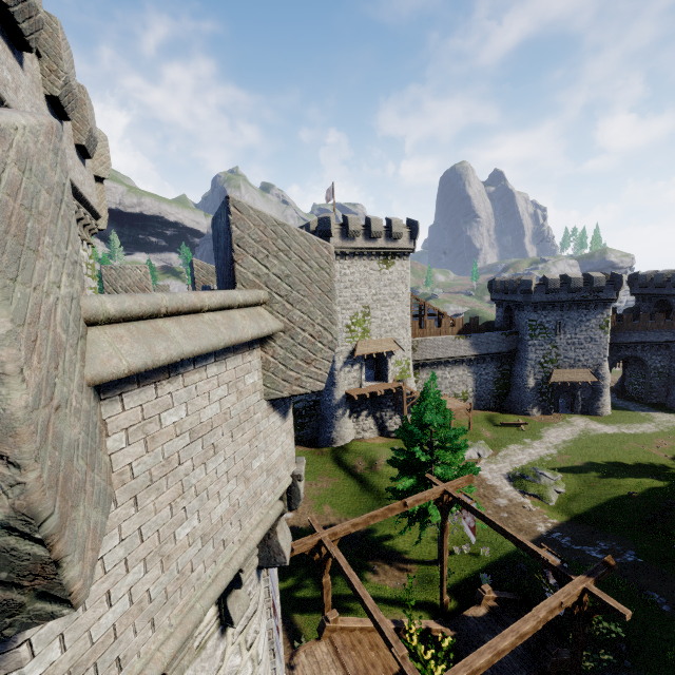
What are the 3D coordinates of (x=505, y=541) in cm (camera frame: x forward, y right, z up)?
(2108, 1051, -1275)

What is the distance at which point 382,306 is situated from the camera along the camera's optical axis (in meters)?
35.8

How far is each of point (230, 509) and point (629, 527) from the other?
28401 mm

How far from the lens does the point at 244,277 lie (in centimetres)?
366

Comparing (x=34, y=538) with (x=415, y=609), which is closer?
(x=34, y=538)

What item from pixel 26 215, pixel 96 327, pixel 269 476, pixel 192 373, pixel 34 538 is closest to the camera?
pixel 34 538

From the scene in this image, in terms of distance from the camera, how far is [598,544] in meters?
19.9

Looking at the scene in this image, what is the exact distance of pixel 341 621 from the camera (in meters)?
11.9

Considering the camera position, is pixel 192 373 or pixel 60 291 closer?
pixel 60 291

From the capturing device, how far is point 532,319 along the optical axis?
135 feet

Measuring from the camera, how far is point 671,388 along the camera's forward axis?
1714 inches

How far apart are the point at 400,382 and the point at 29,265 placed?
38.4m

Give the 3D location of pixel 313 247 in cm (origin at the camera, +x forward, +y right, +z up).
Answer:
(398, -28, 106)

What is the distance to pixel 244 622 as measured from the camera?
4.41m

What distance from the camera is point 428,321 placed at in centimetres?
4134

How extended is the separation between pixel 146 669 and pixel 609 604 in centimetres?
1260

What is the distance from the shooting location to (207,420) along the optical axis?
3.00m

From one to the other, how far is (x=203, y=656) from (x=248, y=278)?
13.6 ft

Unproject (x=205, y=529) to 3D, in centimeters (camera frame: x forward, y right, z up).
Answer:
(298, -117, -170)

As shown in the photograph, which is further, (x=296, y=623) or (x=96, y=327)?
(x=296, y=623)

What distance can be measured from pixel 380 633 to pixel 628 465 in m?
32.7

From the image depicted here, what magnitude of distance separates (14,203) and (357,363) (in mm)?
34263

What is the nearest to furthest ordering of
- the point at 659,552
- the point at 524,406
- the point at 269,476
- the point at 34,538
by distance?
the point at 34,538
the point at 269,476
the point at 659,552
the point at 524,406
